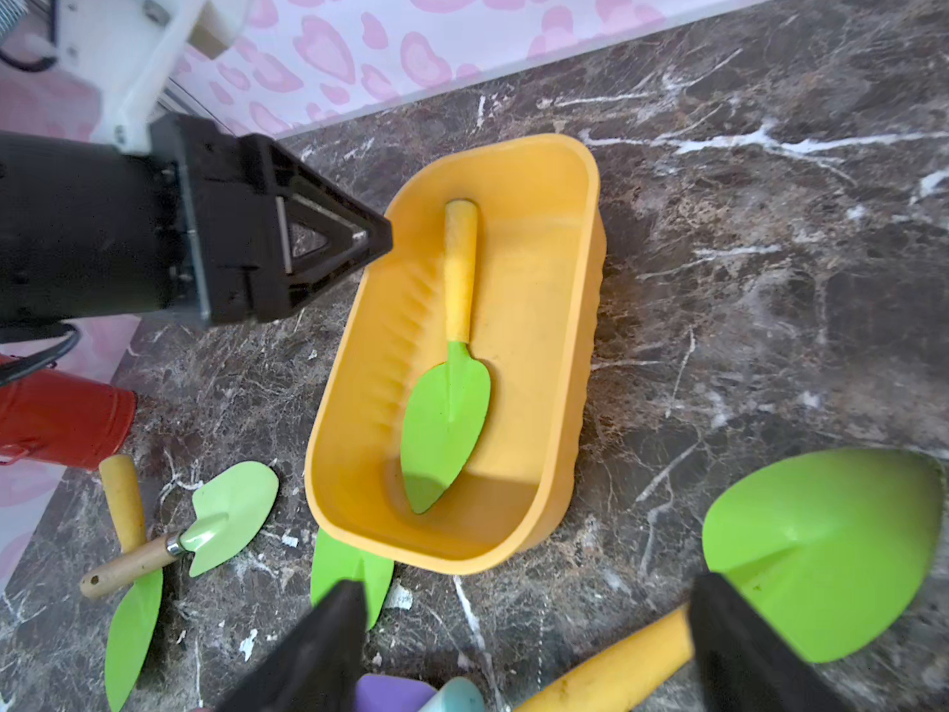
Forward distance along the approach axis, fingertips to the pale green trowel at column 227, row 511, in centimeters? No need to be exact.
21 cm
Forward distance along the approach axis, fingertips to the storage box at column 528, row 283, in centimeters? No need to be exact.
24 cm
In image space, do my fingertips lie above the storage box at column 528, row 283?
no
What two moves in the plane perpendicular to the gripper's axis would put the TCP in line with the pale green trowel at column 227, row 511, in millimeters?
left 250 mm, then down 184 mm
